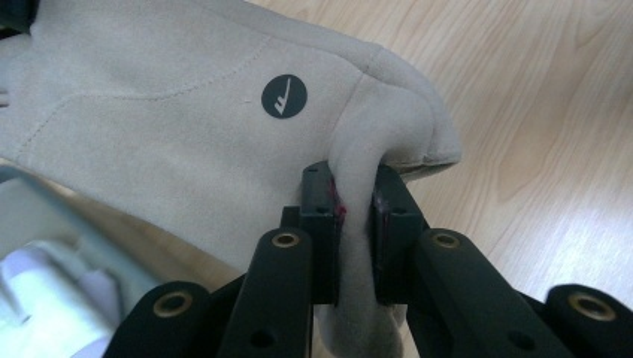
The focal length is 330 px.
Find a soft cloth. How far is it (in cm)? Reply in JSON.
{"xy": [182, 99], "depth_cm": 15.0}
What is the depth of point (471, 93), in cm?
23.5
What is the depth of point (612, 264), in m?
0.174
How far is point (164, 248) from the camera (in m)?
0.256
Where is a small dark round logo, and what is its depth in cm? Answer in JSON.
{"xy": [284, 96], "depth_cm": 14.5}
